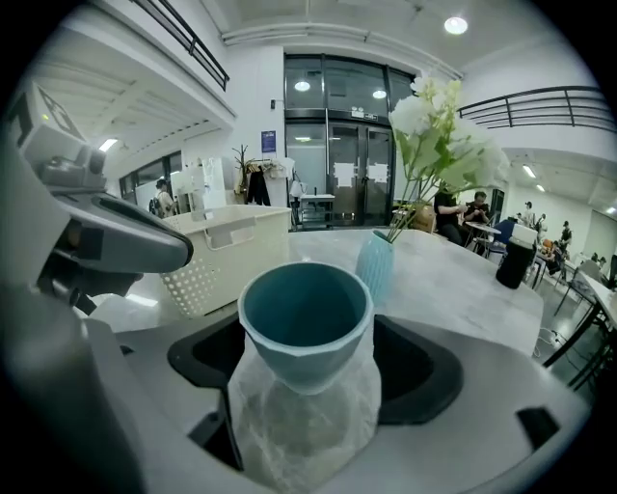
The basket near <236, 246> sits 0.2 m from the camera.
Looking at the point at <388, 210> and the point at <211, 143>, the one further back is the point at <388, 210>.
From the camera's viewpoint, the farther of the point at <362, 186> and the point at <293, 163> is the point at <362, 186>.
